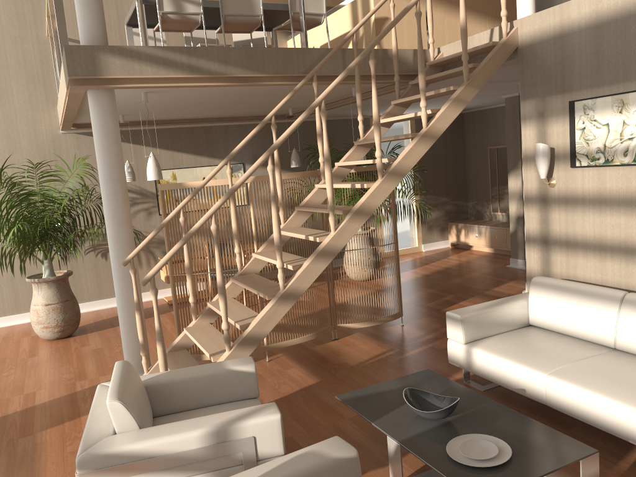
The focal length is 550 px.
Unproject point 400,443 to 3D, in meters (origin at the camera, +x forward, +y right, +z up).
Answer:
(2.73, 0.41, -1.01)

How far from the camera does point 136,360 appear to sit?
4.49 m

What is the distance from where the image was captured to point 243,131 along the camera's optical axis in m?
8.17

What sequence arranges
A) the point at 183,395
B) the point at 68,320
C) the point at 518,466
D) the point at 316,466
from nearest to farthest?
the point at 316,466 < the point at 518,466 < the point at 183,395 < the point at 68,320

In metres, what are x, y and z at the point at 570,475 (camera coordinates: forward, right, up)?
(2.84, 1.30, -1.22)

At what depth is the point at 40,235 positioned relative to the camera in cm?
609

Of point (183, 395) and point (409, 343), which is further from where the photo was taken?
point (409, 343)

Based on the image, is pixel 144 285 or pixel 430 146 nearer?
pixel 144 285

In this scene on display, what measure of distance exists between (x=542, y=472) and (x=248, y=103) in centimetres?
524

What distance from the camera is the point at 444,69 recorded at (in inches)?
207

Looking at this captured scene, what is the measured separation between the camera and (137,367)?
450 cm

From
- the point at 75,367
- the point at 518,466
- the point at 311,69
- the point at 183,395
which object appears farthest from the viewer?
the point at 75,367

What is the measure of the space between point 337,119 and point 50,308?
16.6ft

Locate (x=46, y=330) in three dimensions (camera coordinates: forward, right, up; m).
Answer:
(6.03, -2.97, -1.00)

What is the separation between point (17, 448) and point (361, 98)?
3.77 meters

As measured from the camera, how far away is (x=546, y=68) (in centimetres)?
422

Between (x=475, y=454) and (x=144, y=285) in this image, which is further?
(x=144, y=285)

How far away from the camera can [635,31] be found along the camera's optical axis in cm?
357

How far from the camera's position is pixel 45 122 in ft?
23.0

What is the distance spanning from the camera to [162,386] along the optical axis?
3.08m

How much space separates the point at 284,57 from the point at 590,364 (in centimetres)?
330

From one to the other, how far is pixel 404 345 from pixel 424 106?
7.07 ft

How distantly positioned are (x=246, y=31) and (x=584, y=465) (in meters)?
5.04
